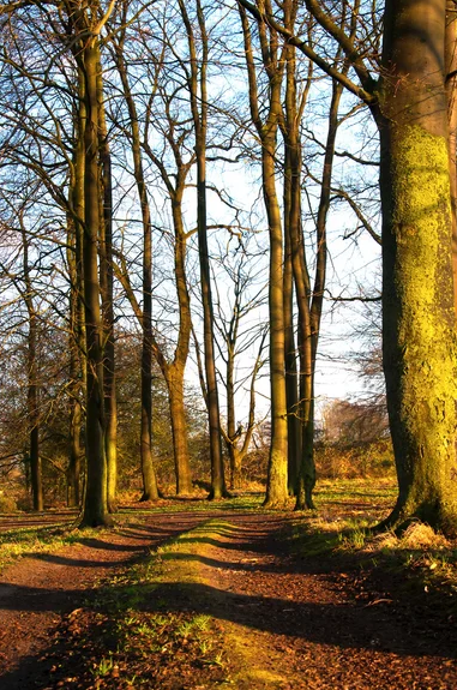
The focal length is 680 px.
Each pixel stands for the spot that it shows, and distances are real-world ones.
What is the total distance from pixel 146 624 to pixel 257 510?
12.5 m

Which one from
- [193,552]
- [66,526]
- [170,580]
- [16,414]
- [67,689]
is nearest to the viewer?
[67,689]

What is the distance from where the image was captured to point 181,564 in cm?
790

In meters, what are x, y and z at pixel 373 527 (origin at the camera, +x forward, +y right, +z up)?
(8.19, 1.75, -2.20)

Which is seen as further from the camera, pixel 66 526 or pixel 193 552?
pixel 66 526

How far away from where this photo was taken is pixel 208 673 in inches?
158

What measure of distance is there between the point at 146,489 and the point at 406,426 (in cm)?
2049

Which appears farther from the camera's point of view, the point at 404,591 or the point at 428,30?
the point at 428,30

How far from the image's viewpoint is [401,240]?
7.81 m

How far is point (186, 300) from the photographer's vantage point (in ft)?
92.1

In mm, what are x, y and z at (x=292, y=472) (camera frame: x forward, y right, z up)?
(22141, 2075, -4152)

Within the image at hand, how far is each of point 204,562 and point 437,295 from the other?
4192 millimetres

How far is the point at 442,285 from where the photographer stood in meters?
7.67

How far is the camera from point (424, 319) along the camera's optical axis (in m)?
7.55

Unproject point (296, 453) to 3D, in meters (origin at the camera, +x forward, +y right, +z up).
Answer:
(21.96, 2.21, -3.50)

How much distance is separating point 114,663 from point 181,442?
23827 millimetres

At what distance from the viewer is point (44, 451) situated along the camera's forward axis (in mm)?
36290

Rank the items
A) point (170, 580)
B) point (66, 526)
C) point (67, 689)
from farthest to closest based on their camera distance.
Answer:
point (66, 526) > point (170, 580) > point (67, 689)

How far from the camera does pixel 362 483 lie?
2977cm

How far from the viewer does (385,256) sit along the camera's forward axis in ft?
26.3

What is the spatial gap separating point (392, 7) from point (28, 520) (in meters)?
19.7

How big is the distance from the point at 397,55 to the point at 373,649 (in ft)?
21.9
